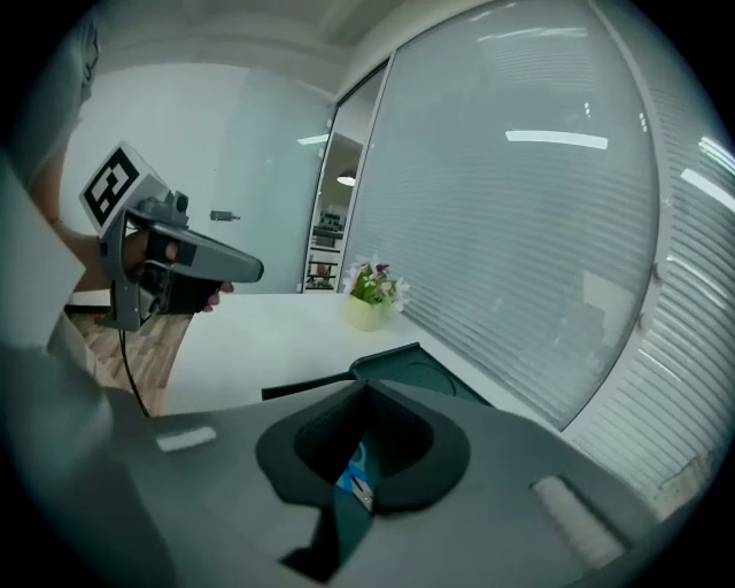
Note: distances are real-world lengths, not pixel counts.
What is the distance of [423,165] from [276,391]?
2.436 feet

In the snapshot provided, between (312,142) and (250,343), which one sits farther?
(312,142)

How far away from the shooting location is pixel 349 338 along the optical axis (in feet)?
1.356

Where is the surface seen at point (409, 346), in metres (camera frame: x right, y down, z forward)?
(0.070, 0.092, 0.290)

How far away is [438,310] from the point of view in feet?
1.694

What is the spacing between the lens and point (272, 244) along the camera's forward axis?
147.7cm

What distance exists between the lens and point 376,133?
73.5 cm

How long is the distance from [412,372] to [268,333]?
30.9 cm

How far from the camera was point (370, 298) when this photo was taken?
0.423m

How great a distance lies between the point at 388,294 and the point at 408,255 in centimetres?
25.1

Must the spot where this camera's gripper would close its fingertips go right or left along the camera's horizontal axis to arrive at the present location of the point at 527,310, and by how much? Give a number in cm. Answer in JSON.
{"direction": "right", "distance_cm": 36.6}

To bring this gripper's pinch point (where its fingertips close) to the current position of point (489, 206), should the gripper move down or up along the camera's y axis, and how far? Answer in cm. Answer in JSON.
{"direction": "up", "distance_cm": 28.0}

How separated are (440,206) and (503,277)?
0.291m

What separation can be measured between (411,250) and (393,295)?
244 mm

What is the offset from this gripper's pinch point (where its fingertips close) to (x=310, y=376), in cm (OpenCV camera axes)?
(-9.5, 9.3, 17.4)

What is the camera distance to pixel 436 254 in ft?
1.692

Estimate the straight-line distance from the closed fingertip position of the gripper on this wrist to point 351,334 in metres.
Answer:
0.328

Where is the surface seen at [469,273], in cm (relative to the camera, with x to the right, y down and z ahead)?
(27.2, -5.3, 43.3)

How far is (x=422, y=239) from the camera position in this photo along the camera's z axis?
0.559 m

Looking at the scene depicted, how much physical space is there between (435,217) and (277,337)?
0.559 m

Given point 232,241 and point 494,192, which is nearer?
point 494,192

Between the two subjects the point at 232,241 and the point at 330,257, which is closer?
the point at 232,241

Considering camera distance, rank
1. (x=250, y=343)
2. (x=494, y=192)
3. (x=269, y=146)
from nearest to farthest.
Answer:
(x=250, y=343), (x=494, y=192), (x=269, y=146)

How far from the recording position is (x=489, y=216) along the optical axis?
1.229 feet

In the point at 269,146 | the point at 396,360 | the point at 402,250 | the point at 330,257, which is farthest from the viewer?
the point at 330,257

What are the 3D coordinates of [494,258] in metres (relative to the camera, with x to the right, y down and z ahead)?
(0.312, -0.086, 0.374)

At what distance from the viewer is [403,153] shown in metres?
0.599
